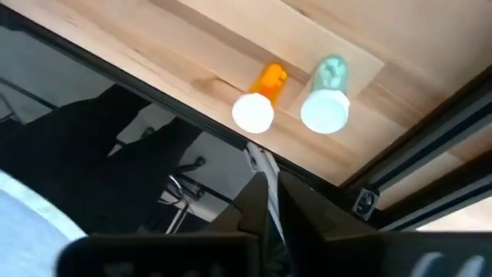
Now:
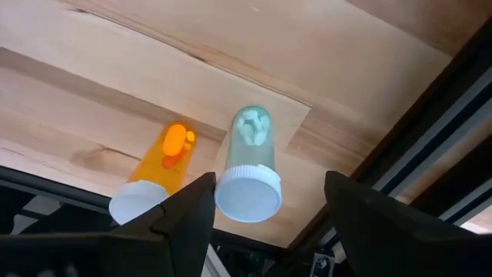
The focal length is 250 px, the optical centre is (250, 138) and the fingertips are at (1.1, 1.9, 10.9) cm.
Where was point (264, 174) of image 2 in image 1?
[339, 97]
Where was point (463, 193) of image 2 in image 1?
out of view
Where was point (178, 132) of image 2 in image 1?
[276, 70]
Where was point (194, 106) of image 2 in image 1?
[290, 51]
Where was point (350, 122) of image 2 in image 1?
[419, 81]
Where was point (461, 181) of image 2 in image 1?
out of view
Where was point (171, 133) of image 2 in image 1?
[270, 70]
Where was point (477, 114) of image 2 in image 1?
out of view
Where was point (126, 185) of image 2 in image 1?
[244, 95]
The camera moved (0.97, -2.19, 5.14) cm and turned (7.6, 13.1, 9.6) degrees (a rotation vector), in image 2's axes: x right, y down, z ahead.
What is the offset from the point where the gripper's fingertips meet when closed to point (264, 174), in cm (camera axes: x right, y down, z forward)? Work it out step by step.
Match in image 1: (339, 97)
Lens distortion: small
Without the rotation = (339, 97) rotated by (-7.6, -13.1, -9.6) degrees = (273, 123)
Disparity in y = 123 - 174 = -51 px
Pixels from centre = 123 - 138 = -15 px
Depth = (focal length * move down - pixels from centre * move ahead) / disparity = (250 * (-2.19) - (-15) * 5.14) / (-51) = (-547.5 - (-77.1)) / (-51) = -470.4 / (-51) = 9.2 cm
Right of the camera = (x - centre x) * depth / focal length = (264 - 250) * 9.2 / 250 = 0.5 cm
Down from the camera = (y - centre y) * depth / focal length = (174 - 138) * 9.2 / 250 = 1.3 cm
From the fingertips = (right, down, depth) - fingertips = (0.5, 1.3, 9.2) - (1.1, 1.9, 10.9) = (-0.6, -0.6, -1.7) cm
Would closing now pinch that exact spot? maybe
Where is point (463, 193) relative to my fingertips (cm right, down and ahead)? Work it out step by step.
Match in image 1: out of view, so can't triangulate
Depth ~ 15.3 cm
Right of the camera ~ 13.2 cm
Down from the camera ~ 3.4 cm
From the fingertips = (right, down, depth) - fingertips = (13.2, 3.4, 15.3) - (1.1, 1.9, 10.9) = (12.1, 1.5, 4.4) cm
Would closing now pinch that exact spot? no
